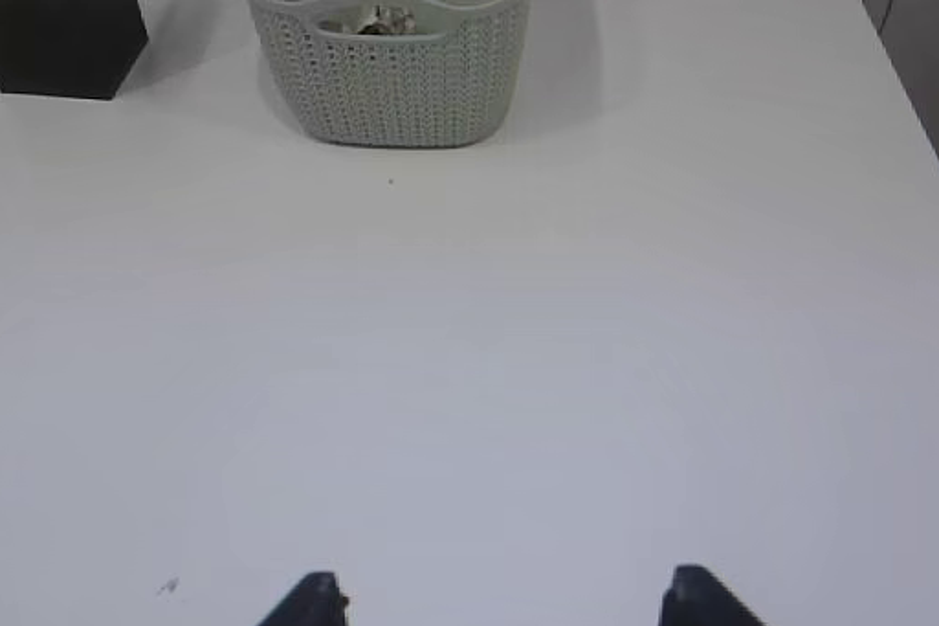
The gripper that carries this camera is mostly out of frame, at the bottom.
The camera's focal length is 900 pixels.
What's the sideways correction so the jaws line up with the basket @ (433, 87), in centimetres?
left: 2.7 centimetres
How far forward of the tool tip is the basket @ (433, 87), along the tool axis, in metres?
about 0.417 metres
